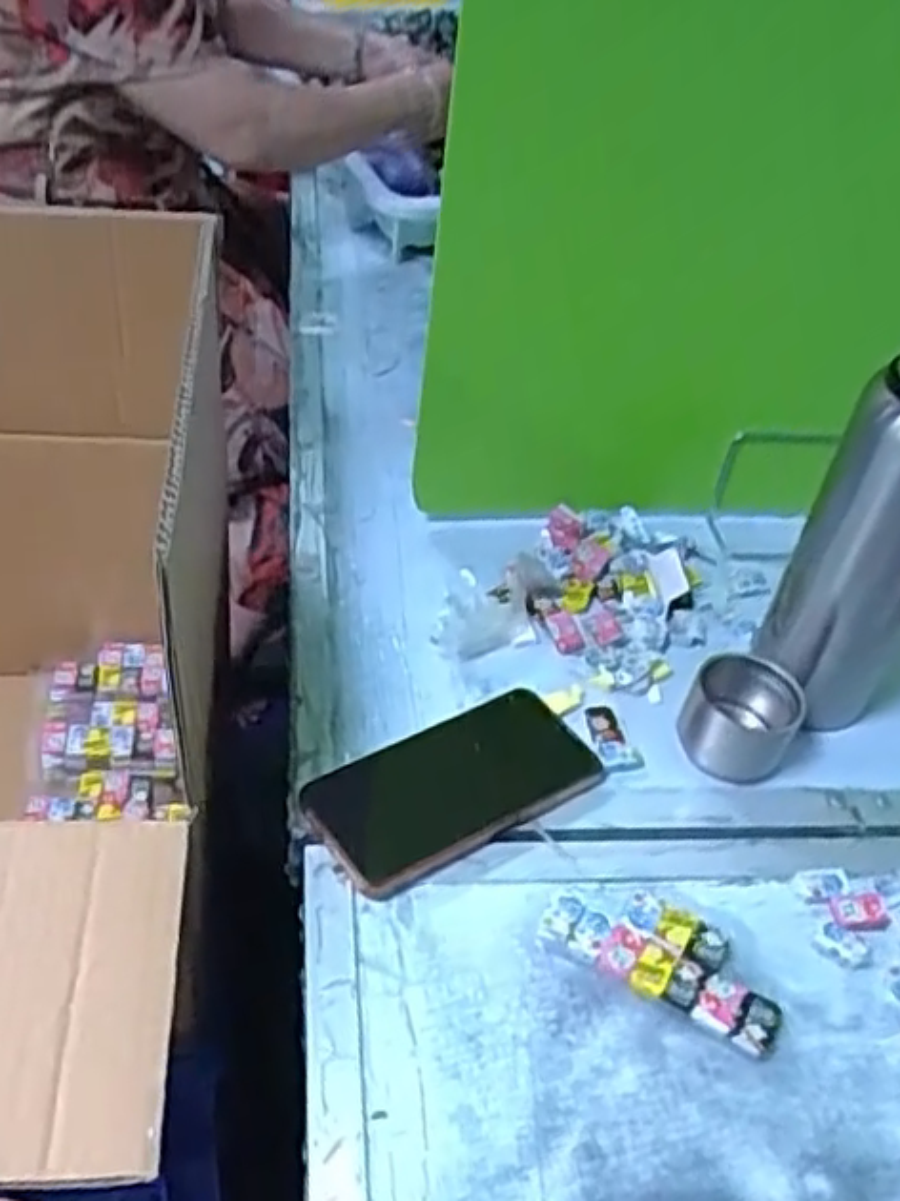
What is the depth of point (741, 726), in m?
0.632
